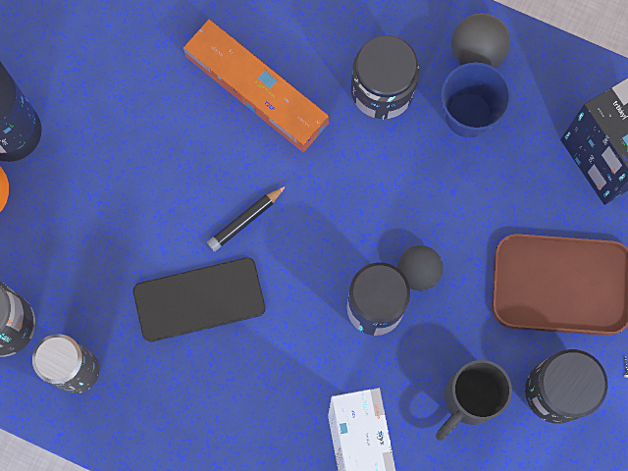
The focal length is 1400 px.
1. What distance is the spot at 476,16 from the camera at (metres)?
1.64 metres
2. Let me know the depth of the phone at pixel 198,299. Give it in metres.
1.63 metres
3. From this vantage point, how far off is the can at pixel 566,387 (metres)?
1.51 metres
